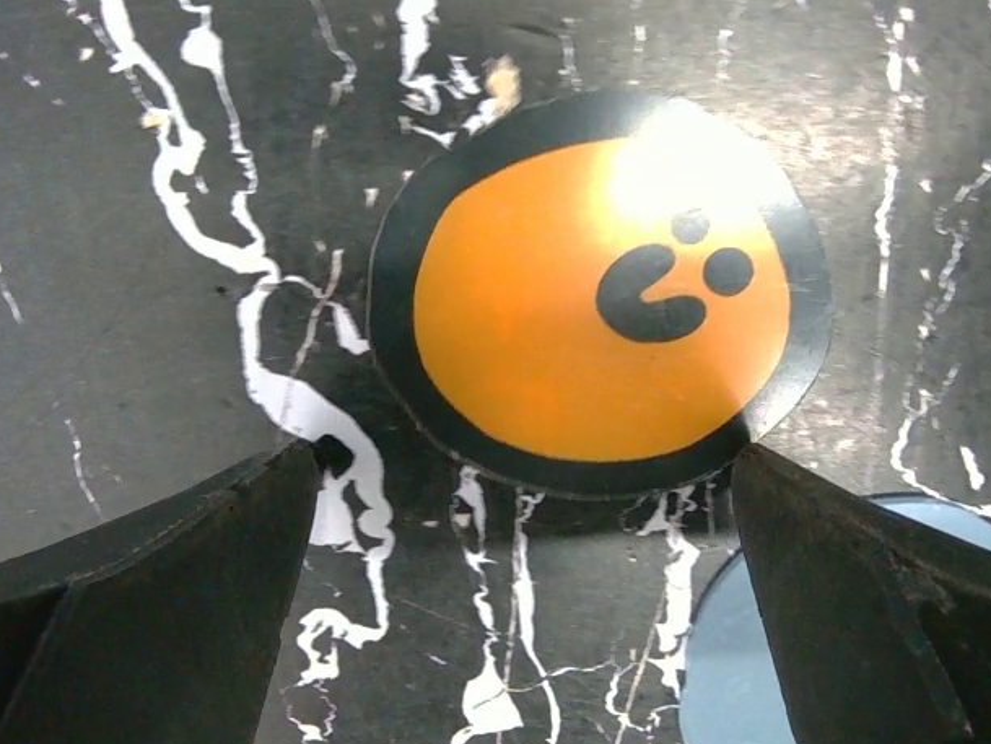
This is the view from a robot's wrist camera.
**Question:** Which sits closer to the camera, the orange coaster at x=599, y=290 or the grey-blue coaster at x=734, y=722, in this frame?
**Answer:** The orange coaster.

**Question:** Could you tell me the width of the orange coaster at x=599, y=290? Use centimeters. No need to be exact. Don't use digits.
**Answer:** Nine centimetres.

